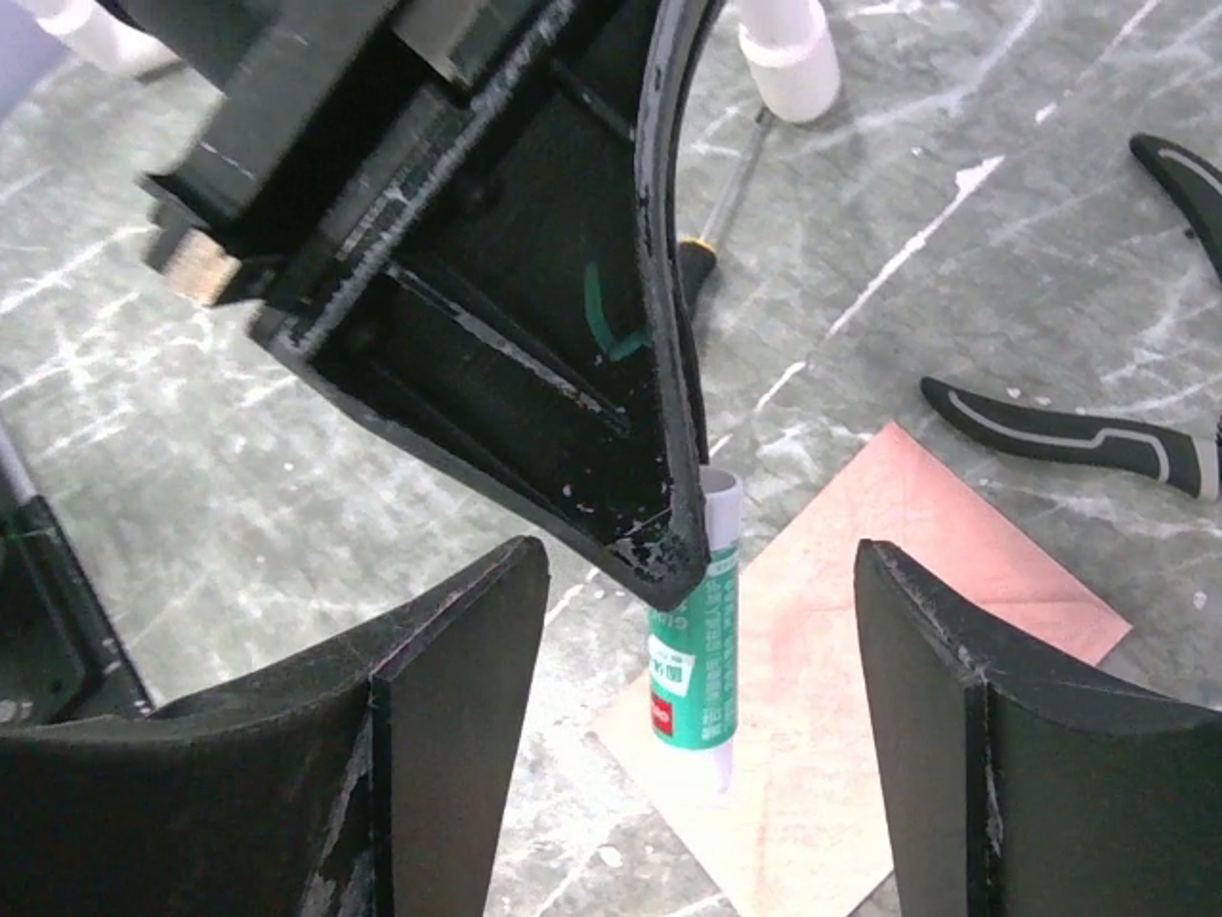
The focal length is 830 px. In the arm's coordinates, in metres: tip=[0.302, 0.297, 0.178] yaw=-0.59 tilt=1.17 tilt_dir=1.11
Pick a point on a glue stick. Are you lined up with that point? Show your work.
Glue stick: pixel (697, 629)
Going straight down, the gripper lands at: (715, 565)
Error right in the image ≈ -0.007 m
Error up in the image ≈ -0.011 m
Image right, in the arm's axes = (cos(yaw), sin(yaw)) = (cos(-0.59), sin(-0.59)) = (0.831, -0.556)
Image up, in the arm's axes = (-sin(yaw), cos(yaw)) = (0.556, 0.831)
Move = error right × image right + error up × image up = -0.007 × (0.831, -0.556) + (-0.011) × (0.556, 0.831) = (-0.012, -0.005) m
Goal = tip + move = (0.302, 0.297) + (-0.012, -0.005) = (0.290, 0.292) m
Length of the move = √((-0.012)² + (-0.005)²) = 0.013 m
Lined up (within 0.02 m)? 0.013 < 0.02, so yes
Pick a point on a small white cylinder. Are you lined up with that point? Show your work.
Small white cylinder: pixel (787, 46)
Going straight down, the gripper lands at: (715, 565)
Error right in the image ≈ -0.007 m (measured in the arm's xy plane; from this camera angle, the point appears right of the landing spot)
Error up in the image ≈ 0.211 m
Image right, in the arm's axes = (cos(yaw), sin(yaw)) = (cos(-0.59), sin(-0.59)) = (0.831, -0.556)
Image up, in the arm's axes = (-sin(yaw), cos(yaw)) = (0.556, 0.831)
Move = error right × image right + error up × image up = -0.007 × (0.831, -0.556) + 0.211 × (0.556, 0.831) = (0.111, 0.179) m
Goal = tip + move = (0.302, 0.297) + (0.111, 0.179) = (0.413, 0.476) m
Length of the move = √(0.111² + 0.179²) = 0.211 m
Lined up (within 0.02 m)? 0.211 ≥ 0.02, so no
